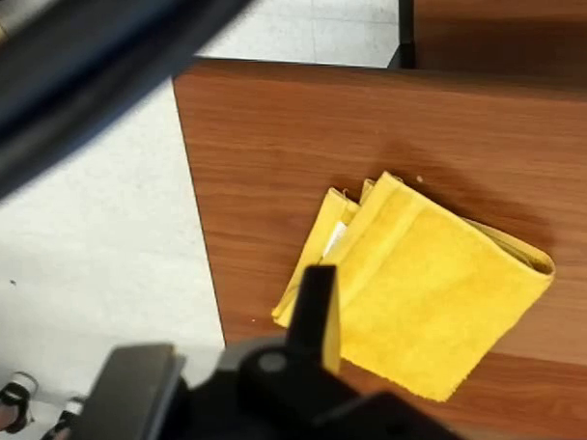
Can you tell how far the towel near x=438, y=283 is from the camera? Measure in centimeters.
Around 54.6 cm.

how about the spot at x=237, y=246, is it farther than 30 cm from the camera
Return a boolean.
True

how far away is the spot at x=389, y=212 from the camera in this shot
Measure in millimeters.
Around 526 mm.

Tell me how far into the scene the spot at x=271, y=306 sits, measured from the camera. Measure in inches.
Around 25.8 in.

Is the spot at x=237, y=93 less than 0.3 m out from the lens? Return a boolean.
False

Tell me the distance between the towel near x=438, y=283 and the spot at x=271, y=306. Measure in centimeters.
Around 17.4 cm.

